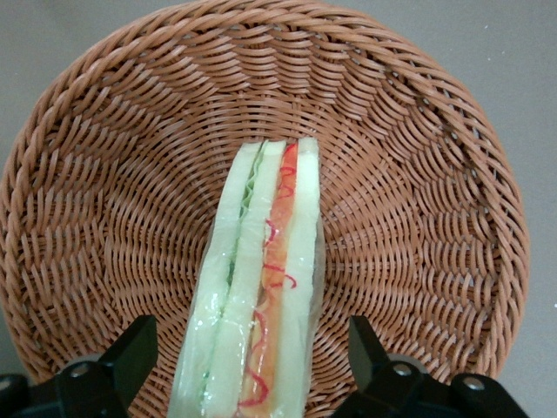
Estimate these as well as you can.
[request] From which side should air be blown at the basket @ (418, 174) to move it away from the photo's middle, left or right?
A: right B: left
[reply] B
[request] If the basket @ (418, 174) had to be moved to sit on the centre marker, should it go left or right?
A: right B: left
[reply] B
